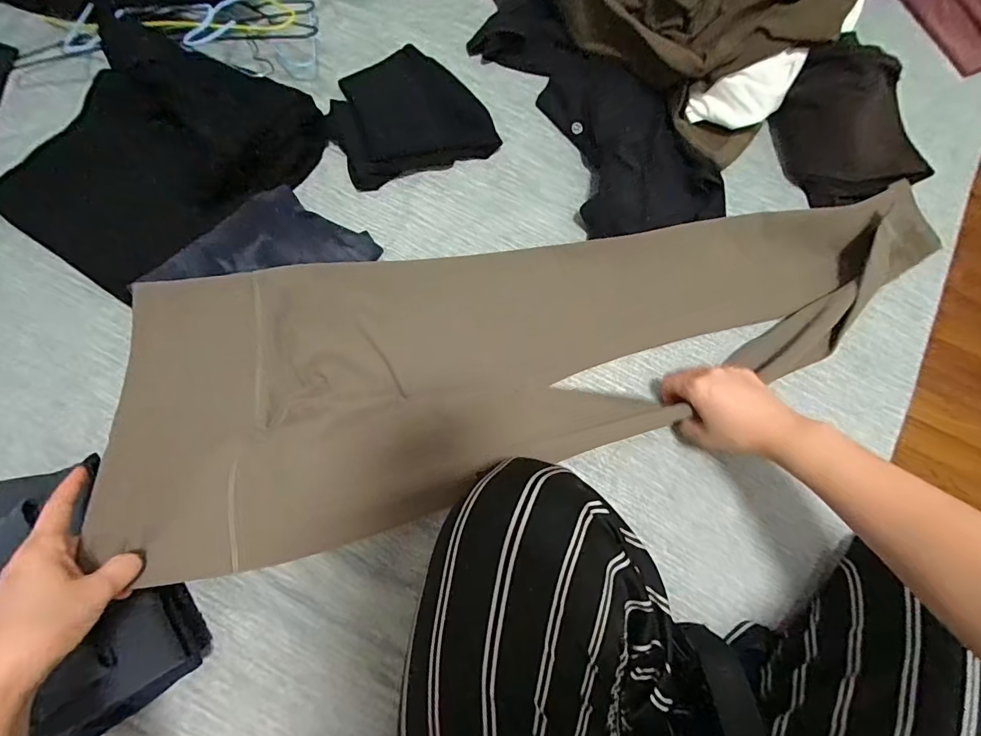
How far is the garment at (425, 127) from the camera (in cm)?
56.7
